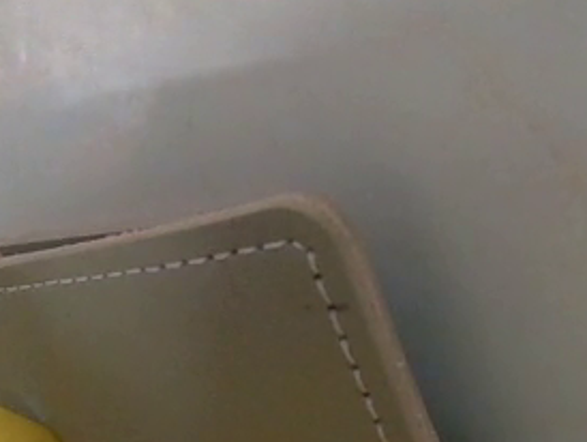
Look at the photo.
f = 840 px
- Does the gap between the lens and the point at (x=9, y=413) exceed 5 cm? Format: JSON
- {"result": true}
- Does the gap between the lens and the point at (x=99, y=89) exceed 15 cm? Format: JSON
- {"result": false}
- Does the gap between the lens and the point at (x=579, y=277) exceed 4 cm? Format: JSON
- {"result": true}
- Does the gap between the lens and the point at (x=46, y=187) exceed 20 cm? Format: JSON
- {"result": false}
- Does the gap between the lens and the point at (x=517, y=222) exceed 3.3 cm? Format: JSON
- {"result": true}
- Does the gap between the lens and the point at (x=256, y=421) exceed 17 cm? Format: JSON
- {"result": false}
